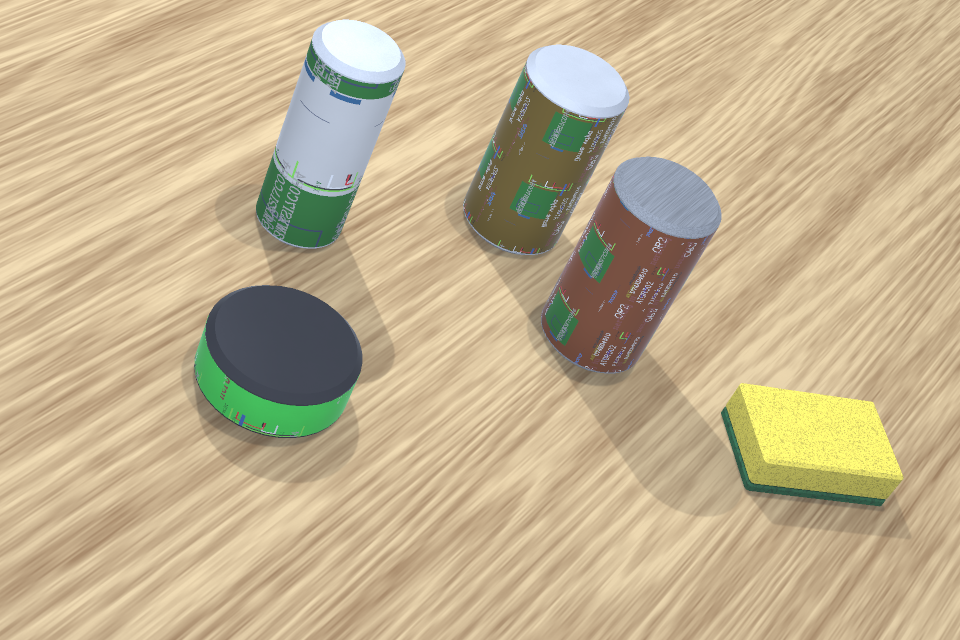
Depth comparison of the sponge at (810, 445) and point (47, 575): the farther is the sponge at (810, 445).
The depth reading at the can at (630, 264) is 898 millimetres.
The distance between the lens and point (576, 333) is 941 millimetres.
